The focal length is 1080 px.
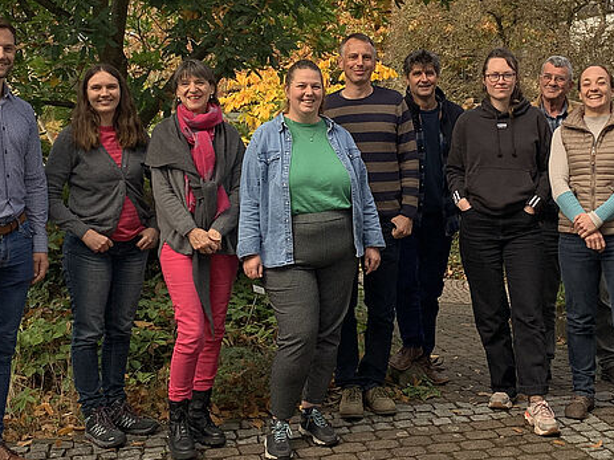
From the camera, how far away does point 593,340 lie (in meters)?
6.07

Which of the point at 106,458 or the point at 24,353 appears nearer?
the point at 106,458

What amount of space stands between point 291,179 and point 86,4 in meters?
2.11

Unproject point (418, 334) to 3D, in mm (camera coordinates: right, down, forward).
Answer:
(716, 672, 6928)

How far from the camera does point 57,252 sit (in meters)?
7.55

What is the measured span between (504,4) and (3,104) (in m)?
13.3

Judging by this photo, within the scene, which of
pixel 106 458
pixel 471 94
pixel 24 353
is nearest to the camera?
pixel 106 458

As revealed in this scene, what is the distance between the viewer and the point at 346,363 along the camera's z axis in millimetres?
6295

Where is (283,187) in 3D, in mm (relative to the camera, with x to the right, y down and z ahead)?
(-117, -212, 5432)

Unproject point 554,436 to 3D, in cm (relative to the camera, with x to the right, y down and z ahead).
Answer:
(132, 110, 568)

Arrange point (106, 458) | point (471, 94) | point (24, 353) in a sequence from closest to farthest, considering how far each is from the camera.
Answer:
point (106, 458) → point (24, 353) → point (471, 94)

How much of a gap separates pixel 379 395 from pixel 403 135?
1531mm

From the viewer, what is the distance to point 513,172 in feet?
19.7

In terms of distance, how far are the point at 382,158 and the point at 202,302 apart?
136cm

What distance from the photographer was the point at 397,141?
6182 millimetres

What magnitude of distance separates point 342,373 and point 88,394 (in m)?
1.45

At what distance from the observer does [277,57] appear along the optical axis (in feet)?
23.8

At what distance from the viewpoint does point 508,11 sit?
1742 centimetres

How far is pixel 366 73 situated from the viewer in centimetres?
609

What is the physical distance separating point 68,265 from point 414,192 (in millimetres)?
1938

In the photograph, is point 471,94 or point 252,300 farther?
point 471,94

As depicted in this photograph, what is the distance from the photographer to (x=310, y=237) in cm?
544

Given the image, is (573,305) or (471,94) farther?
(471,94)
